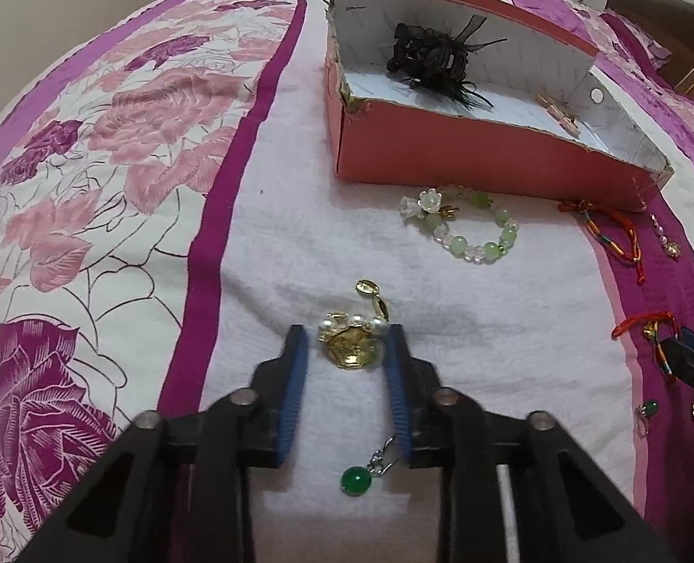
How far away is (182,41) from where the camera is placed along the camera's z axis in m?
0.23

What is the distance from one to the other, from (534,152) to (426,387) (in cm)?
12.3

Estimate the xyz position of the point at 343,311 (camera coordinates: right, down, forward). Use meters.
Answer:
(-0.001, 0.011, 0.117)

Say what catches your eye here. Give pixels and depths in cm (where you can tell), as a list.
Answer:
- pink clip (560, 114): 22.0 cm
- green bead bracelet (464, 223)
- green bead earring (357, 479): 8.7 cm
- red box (479, 156): 13.3 cm
- black feathered hair clip (432, 57): 18.2 cm

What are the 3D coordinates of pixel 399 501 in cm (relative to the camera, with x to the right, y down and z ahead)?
(1.7, 7.3, 8.6)

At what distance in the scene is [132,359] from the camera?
97 millimetres

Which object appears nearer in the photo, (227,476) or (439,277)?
(227,476)

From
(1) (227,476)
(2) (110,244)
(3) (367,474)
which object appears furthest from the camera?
(2) (110,244)

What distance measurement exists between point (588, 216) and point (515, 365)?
0.12 meters

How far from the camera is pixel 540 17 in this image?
17.0 centimetres

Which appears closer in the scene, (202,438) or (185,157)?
(202,438)

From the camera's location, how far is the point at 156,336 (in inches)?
4.06

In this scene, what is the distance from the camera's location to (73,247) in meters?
0.12

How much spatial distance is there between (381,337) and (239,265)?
6.1 centimetres

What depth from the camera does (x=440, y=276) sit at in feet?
0.42

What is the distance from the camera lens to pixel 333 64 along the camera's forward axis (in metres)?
0.14

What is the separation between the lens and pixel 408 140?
0.416ft

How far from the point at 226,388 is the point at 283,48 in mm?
268
